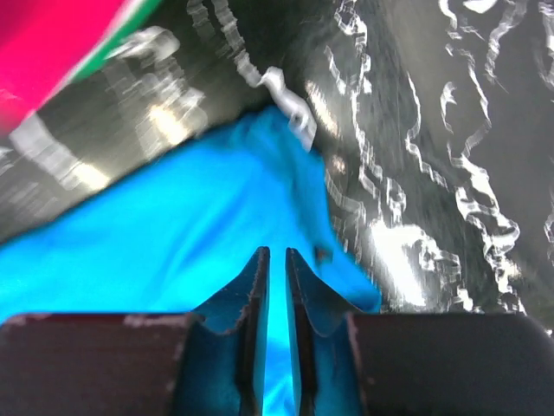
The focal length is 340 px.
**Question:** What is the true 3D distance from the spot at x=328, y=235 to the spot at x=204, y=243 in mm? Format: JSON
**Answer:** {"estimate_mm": 89}

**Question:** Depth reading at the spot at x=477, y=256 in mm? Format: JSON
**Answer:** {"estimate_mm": 266}

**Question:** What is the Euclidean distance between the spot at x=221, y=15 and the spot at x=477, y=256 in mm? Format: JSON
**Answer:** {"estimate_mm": 248}

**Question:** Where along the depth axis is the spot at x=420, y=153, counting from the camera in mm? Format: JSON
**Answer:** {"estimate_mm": 209}

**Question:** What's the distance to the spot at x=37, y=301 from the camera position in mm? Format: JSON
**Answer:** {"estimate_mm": 270}

